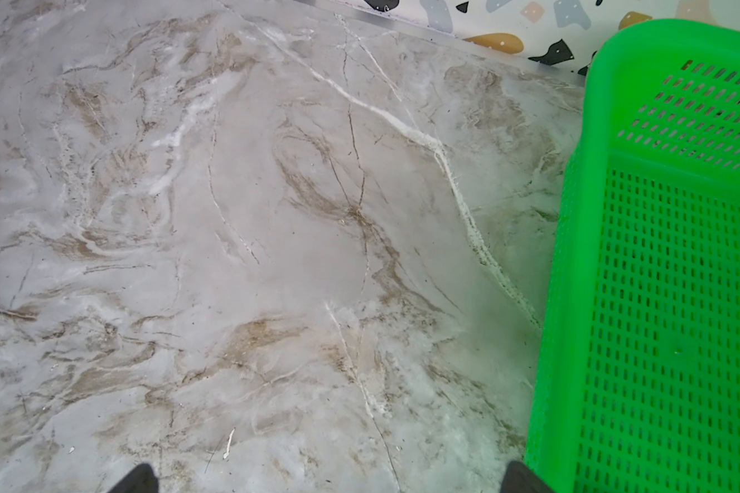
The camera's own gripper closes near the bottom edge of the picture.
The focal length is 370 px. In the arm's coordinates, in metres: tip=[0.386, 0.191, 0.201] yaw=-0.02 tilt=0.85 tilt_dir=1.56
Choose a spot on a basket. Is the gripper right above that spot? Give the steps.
Basket: pixel (701, 440)
Going straight down, the gripper lands at: (331, 450)
Offset right in the image ≈ 0.260 m
Offset up in the image ≈ 0.009 m
Image right, in the arm's axes = (cos(yaw), sin(yaw)) = (cos(-0.02), sin(-0.02)) = (1.000, -0.020)
Image up, in the arm's axes = (-sin(yaw), cos(yaw)) = (0.020, 1.000)
Move = offset right × image right + offset up × image up = 0.260 × (1.000, -0.020) + 0.009 × (0.020, 1.000) = (0.260, 0.004) m
Target = tip + move = (0.386, 0.191) + (0.260, 0.004) = (0.646, 0.195) m
Distance to move = √(0.260² + 0.004²) = 0.260 m
Lined up (within 0.02 m)? 0.260 ≥ 0.02, so no
